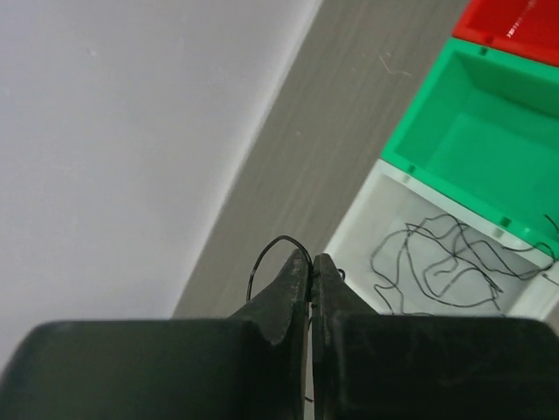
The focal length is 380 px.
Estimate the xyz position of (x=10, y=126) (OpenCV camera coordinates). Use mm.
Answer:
(-269, -84, 405)

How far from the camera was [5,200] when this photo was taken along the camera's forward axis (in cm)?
43.3

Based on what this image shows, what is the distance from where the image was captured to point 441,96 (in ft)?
1.111

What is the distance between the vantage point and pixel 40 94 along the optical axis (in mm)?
408

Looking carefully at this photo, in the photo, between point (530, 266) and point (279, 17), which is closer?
point (530, 266)

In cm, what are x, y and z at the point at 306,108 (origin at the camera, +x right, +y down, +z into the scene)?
(3.8, -13.8, 51.6)

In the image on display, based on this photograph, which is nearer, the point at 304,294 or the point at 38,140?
the point at 304,294

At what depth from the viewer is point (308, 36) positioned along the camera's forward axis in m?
0.534

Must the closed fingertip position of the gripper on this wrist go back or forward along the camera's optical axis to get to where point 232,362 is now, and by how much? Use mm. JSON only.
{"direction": "back", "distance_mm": 115}

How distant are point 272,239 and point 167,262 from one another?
188mm

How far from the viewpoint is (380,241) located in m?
0.412

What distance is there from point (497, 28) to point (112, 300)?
23.29 inches

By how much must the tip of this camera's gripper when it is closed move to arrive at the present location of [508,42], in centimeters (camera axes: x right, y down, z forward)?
(17.0, -15.2, 13.4)

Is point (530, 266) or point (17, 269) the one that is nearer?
point (530, 266)

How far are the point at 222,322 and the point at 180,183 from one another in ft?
1.766

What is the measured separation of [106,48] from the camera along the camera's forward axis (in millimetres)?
423

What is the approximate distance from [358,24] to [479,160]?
24.7 cm

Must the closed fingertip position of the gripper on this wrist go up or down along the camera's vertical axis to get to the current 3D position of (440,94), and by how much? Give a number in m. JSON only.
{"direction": "up", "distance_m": 0.125}

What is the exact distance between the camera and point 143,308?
0.618 metres

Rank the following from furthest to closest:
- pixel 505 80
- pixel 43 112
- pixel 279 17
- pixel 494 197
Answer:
pixel 279 17 → pixel 43 112 → pixel 494 197 → pixel 505 80

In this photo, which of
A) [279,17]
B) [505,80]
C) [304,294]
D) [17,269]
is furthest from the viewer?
[279,17]

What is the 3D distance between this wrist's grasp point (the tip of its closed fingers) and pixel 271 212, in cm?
38.3

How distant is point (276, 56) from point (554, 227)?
420mm

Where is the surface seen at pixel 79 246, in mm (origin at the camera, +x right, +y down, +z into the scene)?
(-254, 47, 506)

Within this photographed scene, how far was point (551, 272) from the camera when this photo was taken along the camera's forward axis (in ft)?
0.873

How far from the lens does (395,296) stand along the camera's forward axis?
393mm

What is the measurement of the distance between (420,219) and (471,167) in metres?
0.072
